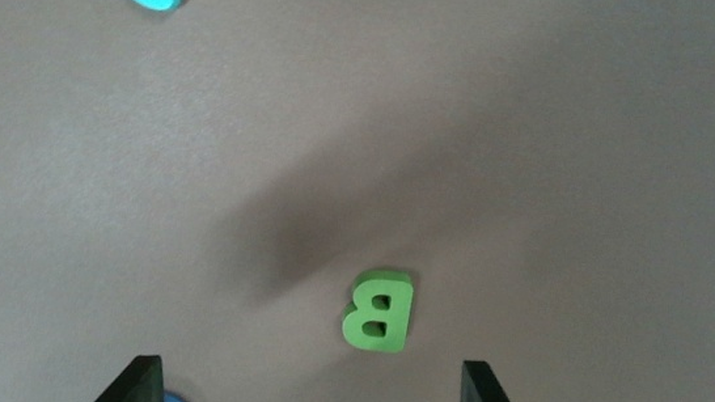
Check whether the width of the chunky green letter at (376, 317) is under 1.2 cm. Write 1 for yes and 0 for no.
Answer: 0
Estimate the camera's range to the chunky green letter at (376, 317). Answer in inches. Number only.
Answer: 7.7
